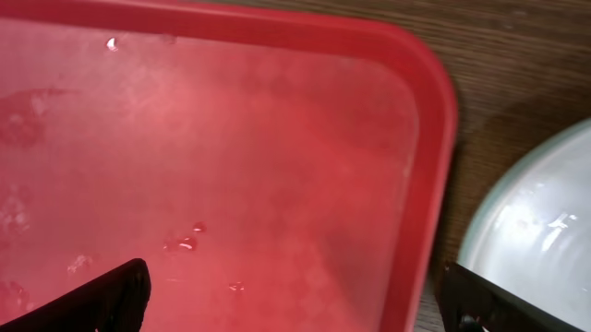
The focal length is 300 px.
From the end effector fingertips to the white plate at pixel (x=526, y=245) it is 0.146 meters.
Relative to my fingers, the red tray at pixel (x=226, y=134) is on my left.
Looking down the gripper's axis, the fingertips are behind the red tray at pixel (x=226, y=134) by 0.095 meters.
From the hand camera's perspective, the red tray at pixel (x=226, y=134) is offset from the gripper centerline by 0.015 meters up.
